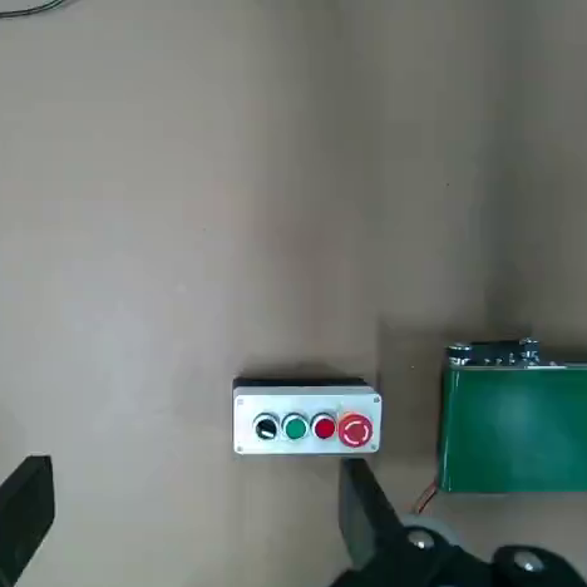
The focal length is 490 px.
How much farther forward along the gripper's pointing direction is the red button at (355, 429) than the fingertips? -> 37.8 centimeters.
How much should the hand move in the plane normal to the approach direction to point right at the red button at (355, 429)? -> 14.8 centimeters to the right / 13.5 centimeters down.
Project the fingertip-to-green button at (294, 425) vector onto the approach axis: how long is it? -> 38.3 centimeters.
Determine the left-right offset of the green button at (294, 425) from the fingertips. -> 8.0 centimeters to the right.
